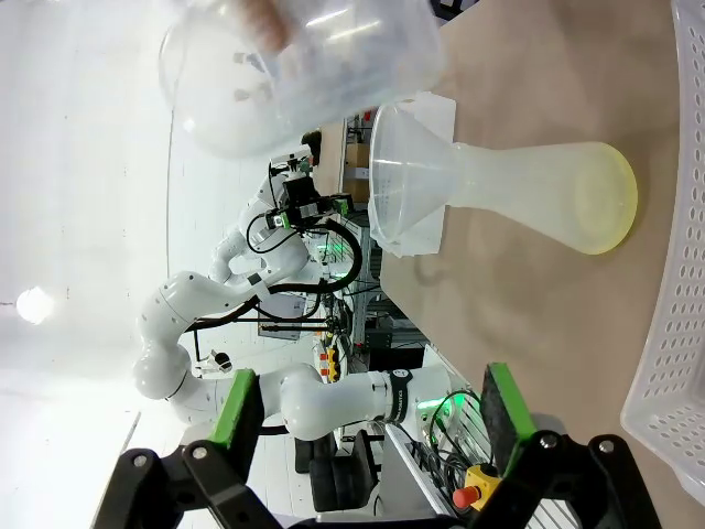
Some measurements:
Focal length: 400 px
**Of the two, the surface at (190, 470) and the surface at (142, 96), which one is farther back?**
the surface at (142, 96)

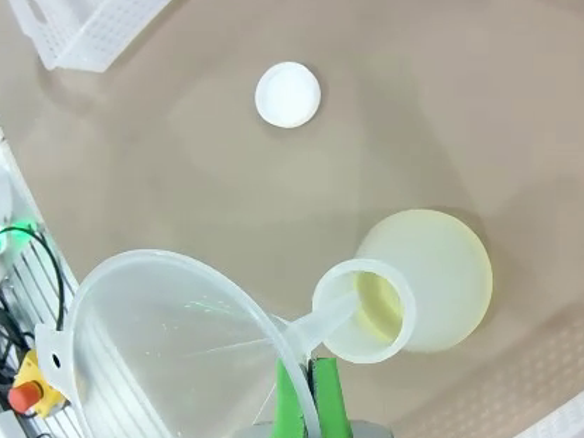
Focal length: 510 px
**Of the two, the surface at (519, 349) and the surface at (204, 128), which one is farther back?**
the surface at (204, 128)

